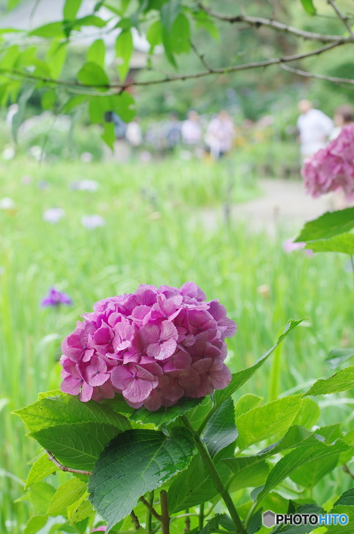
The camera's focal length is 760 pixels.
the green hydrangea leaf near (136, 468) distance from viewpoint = 66.8 centimeters
